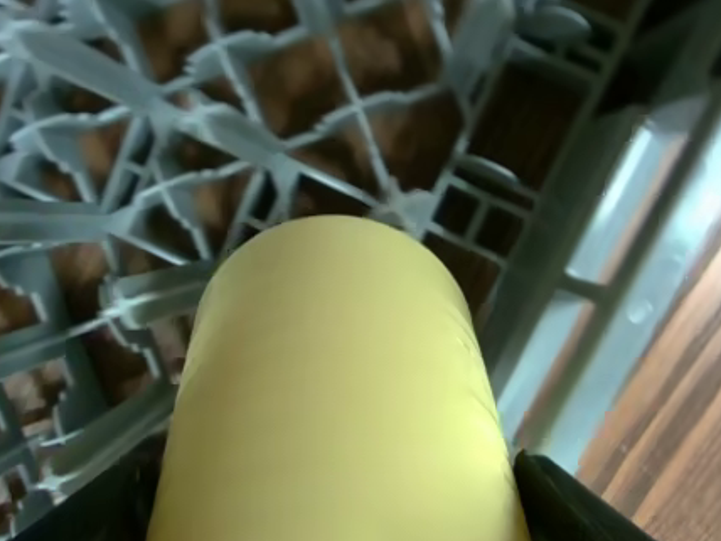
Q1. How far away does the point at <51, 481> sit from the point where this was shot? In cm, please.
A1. 13.9 cm or so.

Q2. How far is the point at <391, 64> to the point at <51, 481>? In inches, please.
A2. About 7.2 in.

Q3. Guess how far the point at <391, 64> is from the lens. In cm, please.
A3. The point at <391, 64> sits about 21.5 cm away.

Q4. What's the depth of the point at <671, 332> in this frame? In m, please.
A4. Roughly 0.225 m from the viewpoint.

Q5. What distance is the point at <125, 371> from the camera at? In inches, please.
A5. Its depth is about 9.2 in.

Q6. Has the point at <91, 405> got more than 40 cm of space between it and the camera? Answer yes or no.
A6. No

